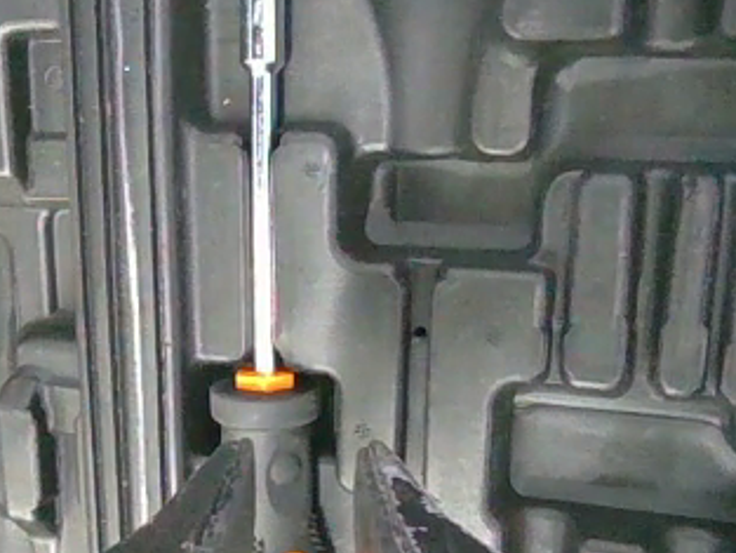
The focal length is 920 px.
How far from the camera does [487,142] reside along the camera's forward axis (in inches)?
7.71

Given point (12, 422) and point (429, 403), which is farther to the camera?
point (12, 422)

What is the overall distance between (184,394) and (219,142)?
57 mm

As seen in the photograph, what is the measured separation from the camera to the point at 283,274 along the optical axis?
0.663 feet

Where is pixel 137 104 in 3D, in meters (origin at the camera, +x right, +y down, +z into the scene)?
(-0.049, -0.036, 0.196)

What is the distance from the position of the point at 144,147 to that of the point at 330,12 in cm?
4.9

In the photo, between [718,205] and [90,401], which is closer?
[718,205]

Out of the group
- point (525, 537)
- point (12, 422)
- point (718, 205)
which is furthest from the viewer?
point (12, 422)

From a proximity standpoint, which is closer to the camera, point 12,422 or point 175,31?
point 175,31

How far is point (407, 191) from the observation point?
8.05 inches

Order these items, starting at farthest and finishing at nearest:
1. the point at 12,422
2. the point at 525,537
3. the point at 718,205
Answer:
1. the point at 12,422
2. the point at 525,537
3. the point at 718,205

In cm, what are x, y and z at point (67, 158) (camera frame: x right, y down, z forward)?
(-7.1, -2.7, 21.4)

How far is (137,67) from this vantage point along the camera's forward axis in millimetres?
195

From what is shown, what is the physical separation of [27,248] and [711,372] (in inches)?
6.60

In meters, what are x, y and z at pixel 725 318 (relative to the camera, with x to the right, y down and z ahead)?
(0.068, 0.008, 0.180)

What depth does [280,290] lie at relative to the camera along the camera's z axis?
20.3 centimetres

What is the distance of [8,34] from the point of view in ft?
0.684

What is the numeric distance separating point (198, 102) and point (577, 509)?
4.79 inches

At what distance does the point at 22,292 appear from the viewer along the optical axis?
0.786 feet

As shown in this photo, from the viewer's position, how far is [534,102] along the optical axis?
19.2 cm

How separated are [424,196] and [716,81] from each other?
61mm

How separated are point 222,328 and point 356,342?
0.103ft

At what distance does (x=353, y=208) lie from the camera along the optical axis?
0.659ft
